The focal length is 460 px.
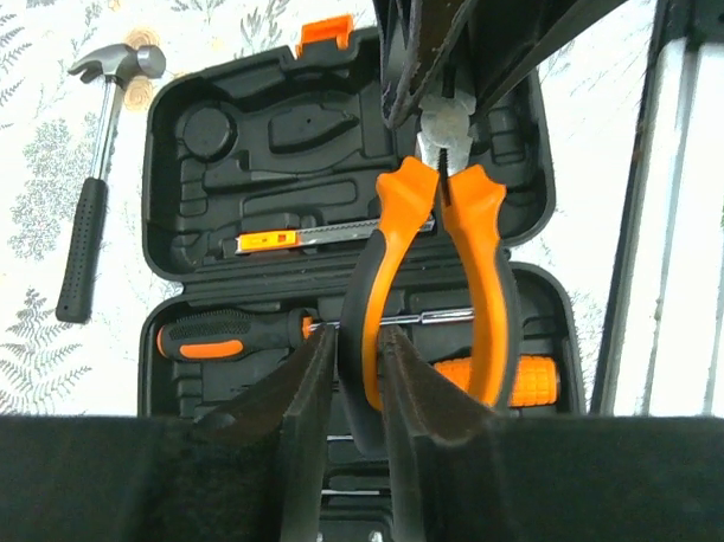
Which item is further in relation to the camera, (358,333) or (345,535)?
(345,535)

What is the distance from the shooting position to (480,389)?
9.0cm

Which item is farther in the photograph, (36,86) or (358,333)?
(36,86)

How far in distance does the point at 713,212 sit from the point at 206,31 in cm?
36.6

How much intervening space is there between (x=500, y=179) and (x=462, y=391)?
0.214 m

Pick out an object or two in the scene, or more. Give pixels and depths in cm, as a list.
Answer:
- open black tool case (223, 186): 30.8 cm
- utility knife (294, 237): 27.7 cm
- orange-handled pliers (466, 257): 14.5 cm
- orange-and-black screwdriver (223, 334): 27.2 cm

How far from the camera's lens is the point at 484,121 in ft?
0.901

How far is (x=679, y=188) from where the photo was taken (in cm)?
26.1

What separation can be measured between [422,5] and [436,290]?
17.8 centimetres

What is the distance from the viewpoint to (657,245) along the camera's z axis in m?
0.259

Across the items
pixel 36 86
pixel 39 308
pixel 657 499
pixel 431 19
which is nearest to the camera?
pixel 657 499

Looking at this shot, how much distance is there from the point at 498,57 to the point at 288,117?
0.194 meters

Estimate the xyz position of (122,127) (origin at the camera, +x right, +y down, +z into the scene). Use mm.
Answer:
(-186, -112, 358)

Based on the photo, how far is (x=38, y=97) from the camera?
38.3 cm

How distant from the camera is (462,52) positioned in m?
0.142

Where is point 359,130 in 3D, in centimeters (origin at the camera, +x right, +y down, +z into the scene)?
(-0.1, -9.2, 30.1)

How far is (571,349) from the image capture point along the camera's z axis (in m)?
0.231

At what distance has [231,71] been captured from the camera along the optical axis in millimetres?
304
